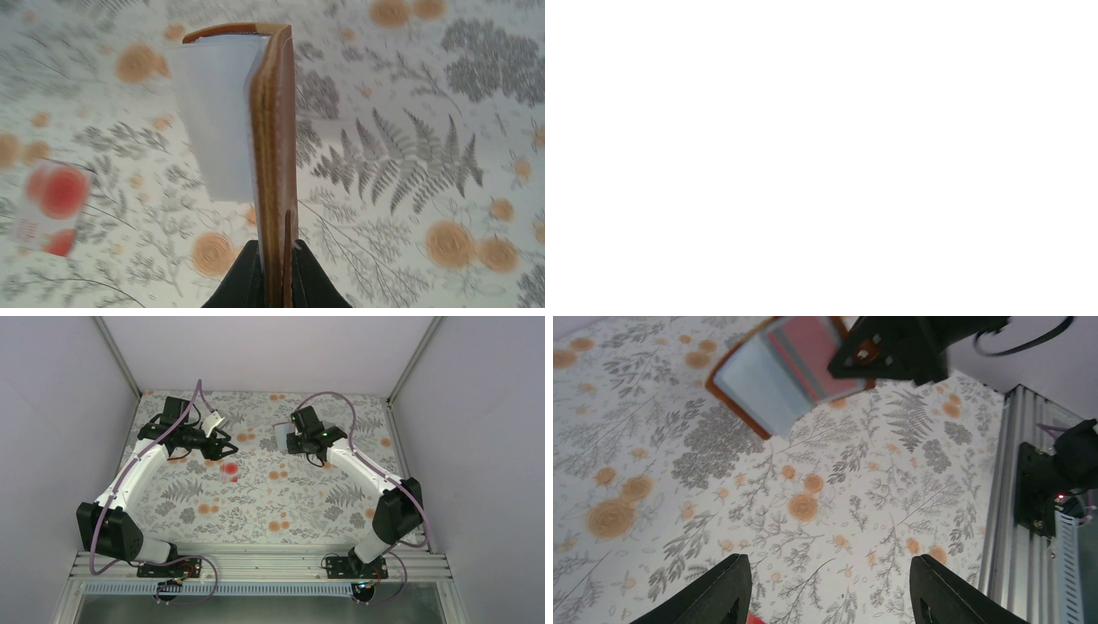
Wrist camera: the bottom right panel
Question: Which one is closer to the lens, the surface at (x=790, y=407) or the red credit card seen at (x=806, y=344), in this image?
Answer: The red credit card seen at (x=806, y=344).

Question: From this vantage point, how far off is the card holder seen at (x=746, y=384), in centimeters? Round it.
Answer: About 28 centimeters.

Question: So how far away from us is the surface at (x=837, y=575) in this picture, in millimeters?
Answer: About 342 millimeters.

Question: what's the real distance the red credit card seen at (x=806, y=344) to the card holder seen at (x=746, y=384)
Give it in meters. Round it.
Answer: About 0.07 meters.

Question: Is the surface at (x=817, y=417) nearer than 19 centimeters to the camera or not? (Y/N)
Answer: N.

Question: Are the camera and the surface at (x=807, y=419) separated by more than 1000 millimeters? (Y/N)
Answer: N.

